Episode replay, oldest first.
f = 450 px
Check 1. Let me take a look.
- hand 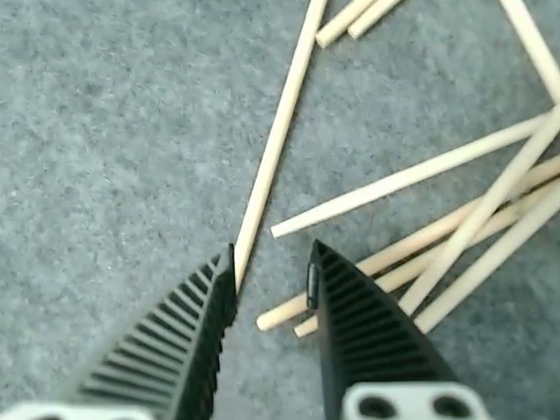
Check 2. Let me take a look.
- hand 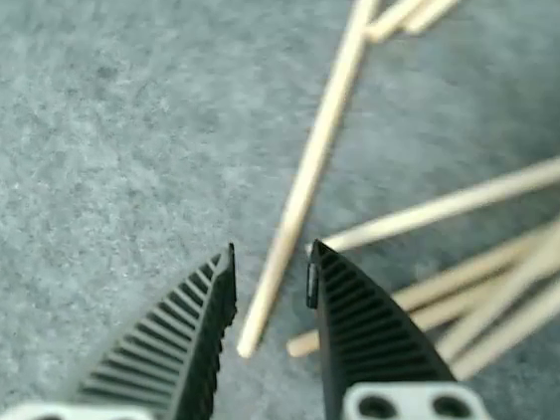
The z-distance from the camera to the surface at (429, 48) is 15 cm.
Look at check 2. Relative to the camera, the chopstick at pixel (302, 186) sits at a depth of 14 cm.
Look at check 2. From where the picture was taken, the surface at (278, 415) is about 15 cm away.
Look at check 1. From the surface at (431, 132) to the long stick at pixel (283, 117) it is 5 cm.
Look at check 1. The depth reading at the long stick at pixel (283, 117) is 16 cm.
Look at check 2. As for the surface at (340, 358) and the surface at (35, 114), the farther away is the surface at (35, 114).
